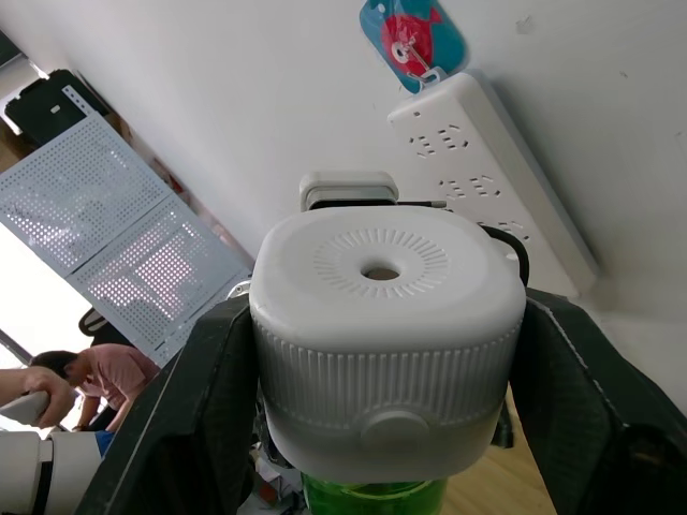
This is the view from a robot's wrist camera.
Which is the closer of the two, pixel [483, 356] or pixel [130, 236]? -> pixel [483, 356]
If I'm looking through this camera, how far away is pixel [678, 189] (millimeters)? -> 227
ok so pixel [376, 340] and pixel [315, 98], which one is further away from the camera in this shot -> pixel [315, 98]
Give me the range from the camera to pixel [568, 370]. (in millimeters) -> 68
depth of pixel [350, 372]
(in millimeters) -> 74
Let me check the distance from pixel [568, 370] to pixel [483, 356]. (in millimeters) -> 14
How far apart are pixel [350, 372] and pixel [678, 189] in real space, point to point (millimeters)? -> 246
